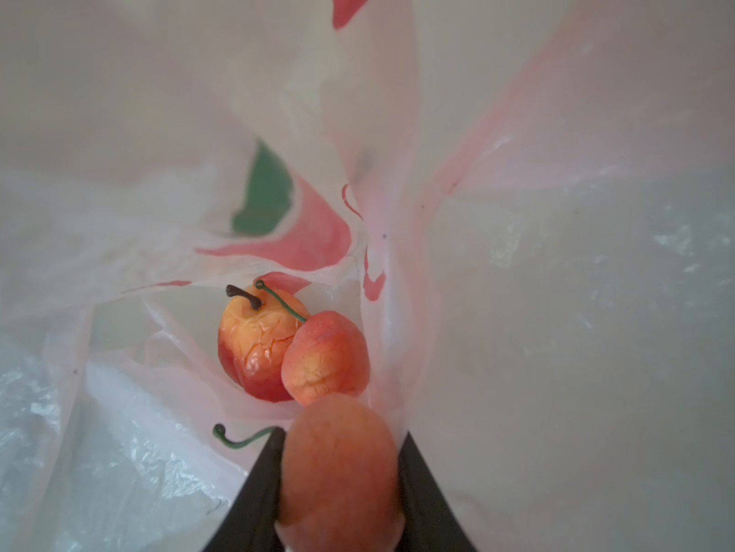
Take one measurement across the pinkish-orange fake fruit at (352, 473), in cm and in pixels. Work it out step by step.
Actual size: about 2.9 cm
Endpoints: (281, 473), (397, 473)
Size in pixels = 397 - 281 = 116 px
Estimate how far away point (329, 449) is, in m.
0.078
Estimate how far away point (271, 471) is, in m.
0.074
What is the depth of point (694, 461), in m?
0.127
